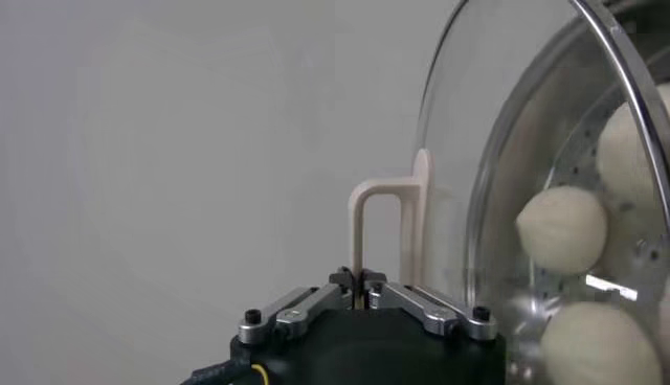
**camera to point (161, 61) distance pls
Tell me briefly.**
51.1 centimetres from the camera.

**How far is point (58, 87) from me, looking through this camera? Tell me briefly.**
51.7 centimetres.

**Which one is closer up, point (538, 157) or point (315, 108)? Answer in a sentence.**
The nearer one is point (538, 157).

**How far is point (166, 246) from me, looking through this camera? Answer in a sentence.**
It's about 54.8 centimetres away.

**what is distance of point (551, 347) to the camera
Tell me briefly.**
About 24.6 centimetres.

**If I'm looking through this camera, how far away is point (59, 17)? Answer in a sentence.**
I'd estimate 50.2 centimetres.

